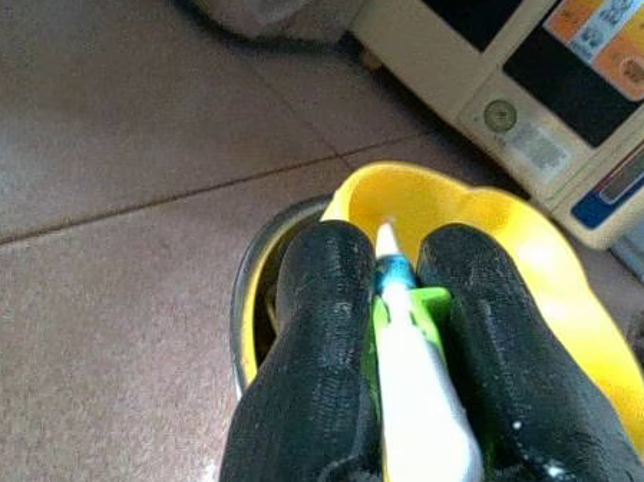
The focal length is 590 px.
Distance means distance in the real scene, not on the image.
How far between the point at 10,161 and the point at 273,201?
0.304 ft

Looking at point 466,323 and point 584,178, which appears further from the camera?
point 584,178

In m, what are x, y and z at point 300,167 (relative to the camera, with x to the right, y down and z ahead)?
(-0.009, -0.034, 0.263)

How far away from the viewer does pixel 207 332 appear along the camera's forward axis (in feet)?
0.566

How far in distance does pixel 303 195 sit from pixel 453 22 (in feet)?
0.510

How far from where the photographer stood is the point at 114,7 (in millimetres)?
267

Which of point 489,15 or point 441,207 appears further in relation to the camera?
point 489,15

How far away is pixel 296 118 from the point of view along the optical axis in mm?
290

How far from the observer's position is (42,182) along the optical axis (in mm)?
180

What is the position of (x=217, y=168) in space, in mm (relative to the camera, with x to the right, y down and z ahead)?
(-41, -28, 230)

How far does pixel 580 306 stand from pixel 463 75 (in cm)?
18.0

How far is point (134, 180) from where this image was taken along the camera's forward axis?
20.1 centimetres

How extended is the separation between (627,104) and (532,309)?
27.2 cm

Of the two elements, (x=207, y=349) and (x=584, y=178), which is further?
(x=584, y=178)

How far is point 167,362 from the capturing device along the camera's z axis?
15.9 centimetres

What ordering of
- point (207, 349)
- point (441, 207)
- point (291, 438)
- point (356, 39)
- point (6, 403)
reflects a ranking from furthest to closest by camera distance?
1. point (356, 39)
2. point (441, 207)
3. point (207, 349)
4. point (6, 403)
5. point (291, 438)

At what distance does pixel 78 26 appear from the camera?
24.3cm

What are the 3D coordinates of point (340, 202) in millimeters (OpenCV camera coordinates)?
(5, -11, 160)

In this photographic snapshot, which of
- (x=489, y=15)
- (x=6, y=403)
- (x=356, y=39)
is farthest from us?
(x=356, y=39)

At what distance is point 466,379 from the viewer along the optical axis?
6.9 centimetres

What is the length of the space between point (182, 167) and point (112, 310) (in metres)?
0.074

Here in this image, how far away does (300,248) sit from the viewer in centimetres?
9.3
